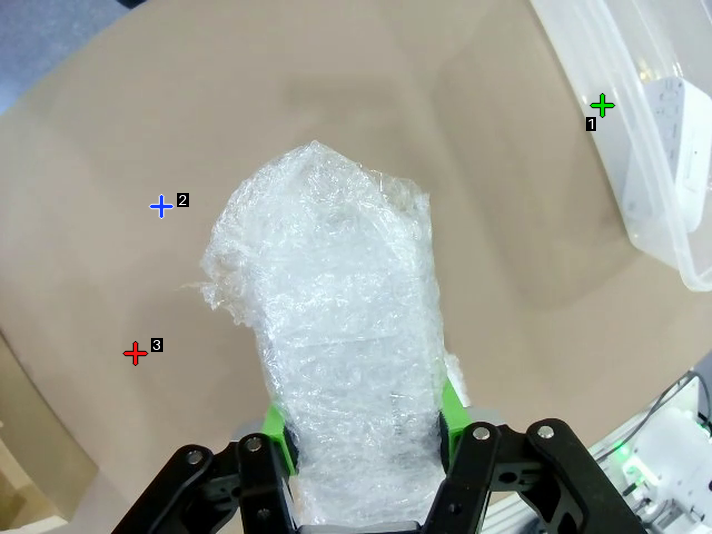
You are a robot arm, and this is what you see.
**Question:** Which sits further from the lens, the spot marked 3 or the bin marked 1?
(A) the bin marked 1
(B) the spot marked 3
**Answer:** (B) the spot marked 3

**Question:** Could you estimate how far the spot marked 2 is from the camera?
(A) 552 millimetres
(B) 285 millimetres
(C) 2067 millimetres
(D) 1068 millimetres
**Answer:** (B) 285 millimetres

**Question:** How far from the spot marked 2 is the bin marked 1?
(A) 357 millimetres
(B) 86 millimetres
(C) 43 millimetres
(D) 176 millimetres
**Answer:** (A) 357 millimetres

